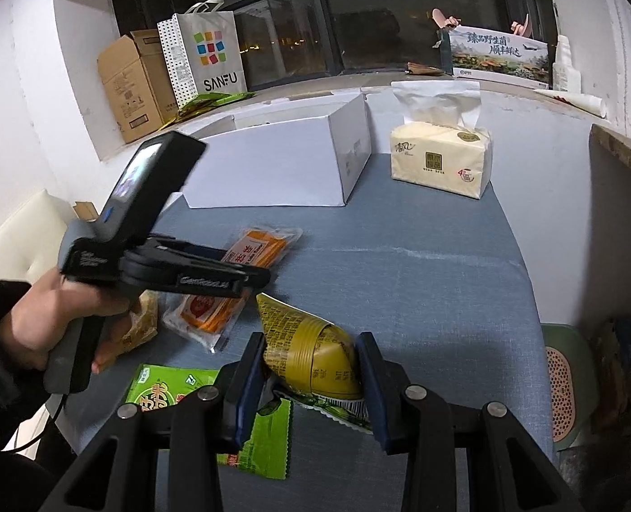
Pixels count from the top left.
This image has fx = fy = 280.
Operator: Compare the depth of the green snack bag seen at <261, 440> and the yellowish packet seen at <141, 327>; which is closer to the camera? Answer in a sentence.
Robot: It looks like the green snack bag is nearer.
Operator: Figure out the depth difference between the spot at pixel <314, 155> and the closer olive-gold wrapped snack seen at <315, 354>
In mm, please. Tell me briefly.
Robot: 215 mm, approximately.
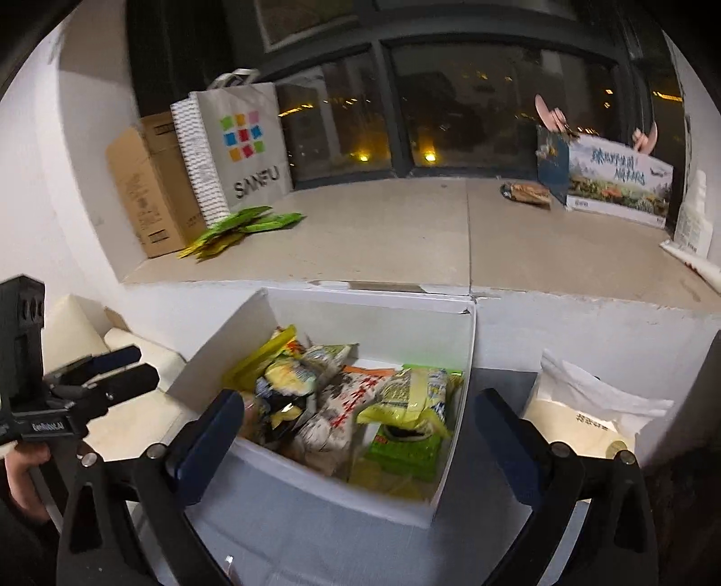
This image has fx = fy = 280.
Operator: Compare the depth of the SANFU paper bag seen at <239, 149> and the tissue pack seen at <581, 414>; which is closer to the camera? Answer in a sentence.
Robot: It looks like the tissue pack is nearer.
Operator: Figure out the depth difference between the spot at pixel <370, 345> and the closer spot at pixel <183, 446>
In mm, please. Tell me briefly.
Robot: 291 mm, approximately.
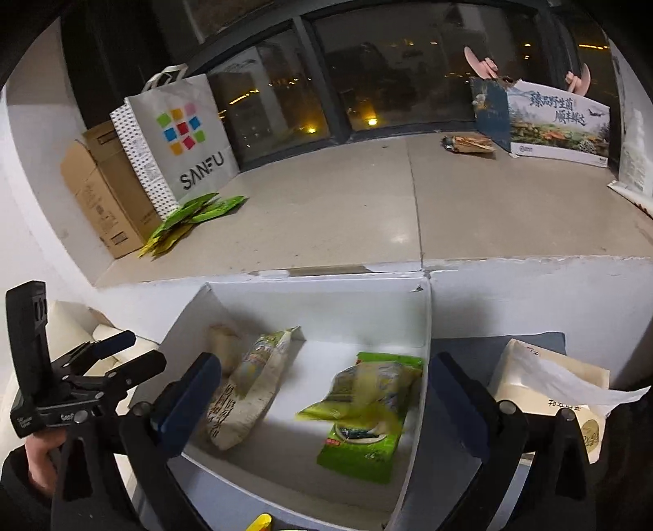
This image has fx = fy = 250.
Operator: Compare the depth of the flat bright green packet seen at <363, 445> and the grey table seen at <465, 347>; which is closer to the camera? Answer in a sentence.
Robot: It looks like the flat bright green packet is nearer.
Operator: Figure out the depth difference between the spot at pixel <436, 186> and the closer spot at pixel <289, 478>
In mm, please. Tell me briefly.
Robot: 99 mm, approximately.
